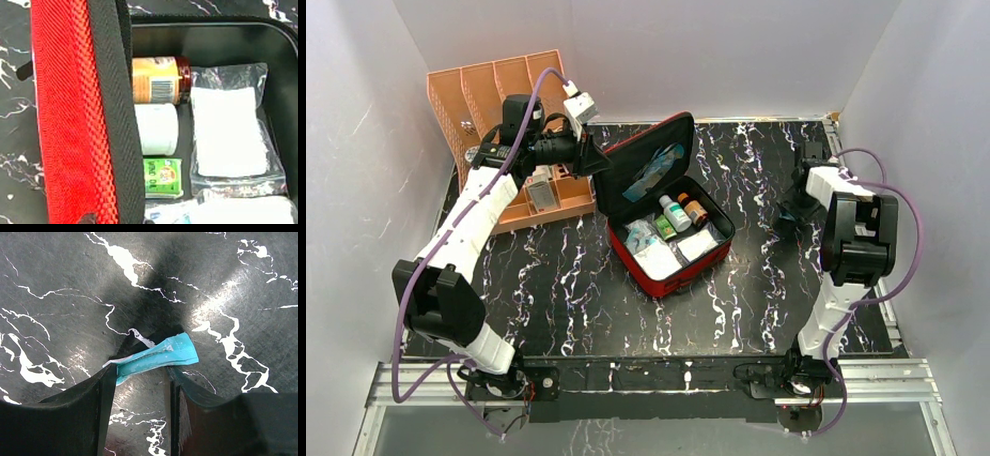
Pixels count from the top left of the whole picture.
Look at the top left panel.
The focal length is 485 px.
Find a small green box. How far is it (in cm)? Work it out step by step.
Pixel: (161, 175)
Opposite edges: (163, 158), (163, 197)
Apparent size = 197 - 158 = 39 px
Actual size ~ 3.4 cm
Depth = focal length * actual size / apparent size = 485 * 3.4 / 39 = 42.3 cm
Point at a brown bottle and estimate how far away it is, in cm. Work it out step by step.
Pixel: (160, 79)
Opposite edges: (161, 57), (161, 104)
Apparent size = 104 - 57 = 47 px
Actual size ~ 4.2 cm
Depth = focal length * actual size / apparent size = 485 * 4.2 / 47 = 43.3 cm
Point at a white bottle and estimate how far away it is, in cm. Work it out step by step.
Pixel: (158, 128)
Opposite edges: (156, 105), (158, 155)
Apparent size = sqrt((158 - 156)**2 + (155 - 105)**2) = 50 px
Actual size ~ 4.4 cm
Depth = focal length * actual size / apparent size = 485 * 4.4 / 50 = 42.7 cm
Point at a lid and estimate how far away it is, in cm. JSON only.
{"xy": [63, 54], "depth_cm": 13.5}
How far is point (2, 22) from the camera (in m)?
0.479
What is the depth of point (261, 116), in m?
0.463
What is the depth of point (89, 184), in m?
0.121
